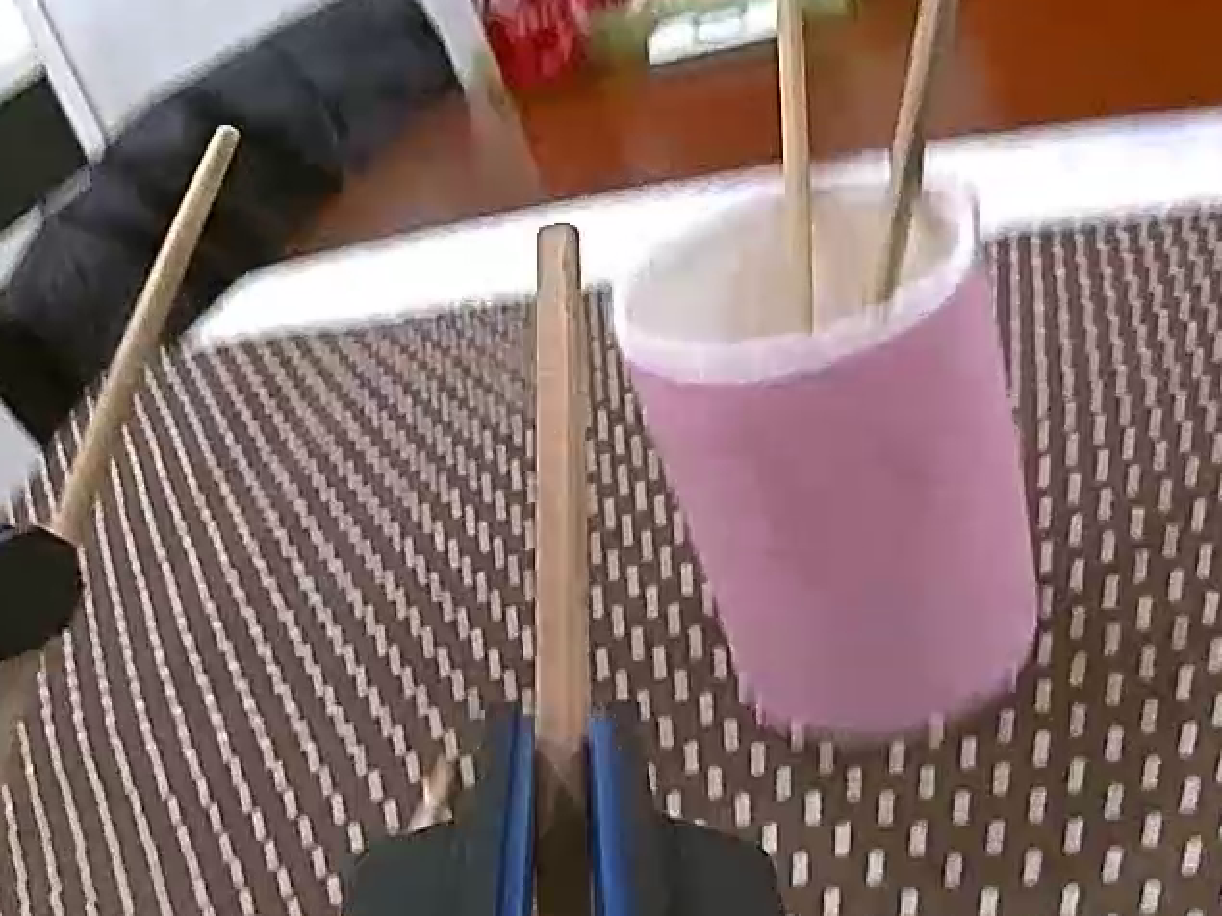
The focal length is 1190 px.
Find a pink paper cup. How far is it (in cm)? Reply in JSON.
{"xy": [847, 466], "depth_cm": 22.8}
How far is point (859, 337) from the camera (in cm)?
21.4
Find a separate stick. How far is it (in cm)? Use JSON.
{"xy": [559, 310], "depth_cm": 16.2}
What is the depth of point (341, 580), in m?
0.404
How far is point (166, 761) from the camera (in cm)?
35.5
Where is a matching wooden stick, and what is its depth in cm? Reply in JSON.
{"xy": [913, 127], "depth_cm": 25.4}
